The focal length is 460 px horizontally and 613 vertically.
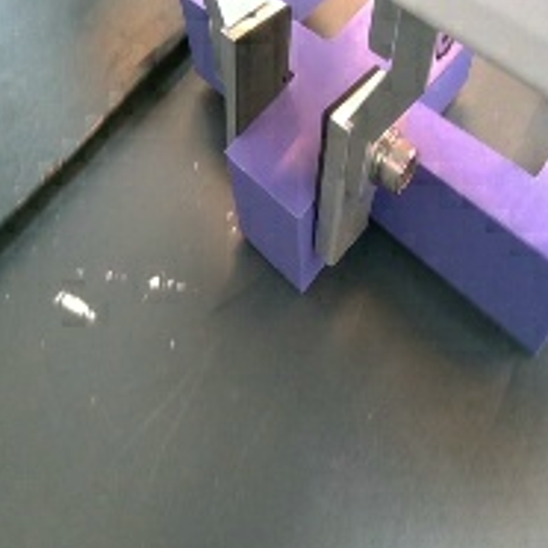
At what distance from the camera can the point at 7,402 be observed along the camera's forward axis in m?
0.141

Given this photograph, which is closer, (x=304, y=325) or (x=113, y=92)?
(x=304, y=325)

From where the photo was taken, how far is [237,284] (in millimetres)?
156

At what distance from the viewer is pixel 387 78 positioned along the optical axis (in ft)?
0.350

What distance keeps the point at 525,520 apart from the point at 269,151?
0.104 m

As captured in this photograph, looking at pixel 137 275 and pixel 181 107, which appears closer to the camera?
pixel 137 275

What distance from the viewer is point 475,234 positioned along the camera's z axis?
5.41 inches

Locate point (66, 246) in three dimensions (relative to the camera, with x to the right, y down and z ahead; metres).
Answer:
(-0.077, -0.008, 0.169)

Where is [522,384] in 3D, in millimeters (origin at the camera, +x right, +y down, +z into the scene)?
(72, 24, 133)

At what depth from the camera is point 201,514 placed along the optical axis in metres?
0.122

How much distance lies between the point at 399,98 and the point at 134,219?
105mm

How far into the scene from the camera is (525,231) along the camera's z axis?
0.417 ft

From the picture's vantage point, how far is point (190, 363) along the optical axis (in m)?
0.143

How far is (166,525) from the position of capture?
0.121 metres

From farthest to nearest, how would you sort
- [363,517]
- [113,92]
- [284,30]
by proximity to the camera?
[113,92]
[284,30]
[363,517]

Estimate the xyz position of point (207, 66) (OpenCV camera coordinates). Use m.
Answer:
(-0.028, -0.065, 0.193)

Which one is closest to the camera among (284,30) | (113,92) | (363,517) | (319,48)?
(363,517)

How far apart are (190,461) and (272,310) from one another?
0.144 ft

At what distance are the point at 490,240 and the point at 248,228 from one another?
75mm

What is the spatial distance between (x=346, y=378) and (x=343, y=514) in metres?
0.030

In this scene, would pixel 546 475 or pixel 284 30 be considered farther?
pixel 284 30

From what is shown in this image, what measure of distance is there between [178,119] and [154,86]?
0.074 ft

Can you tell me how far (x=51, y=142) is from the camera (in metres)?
0.176
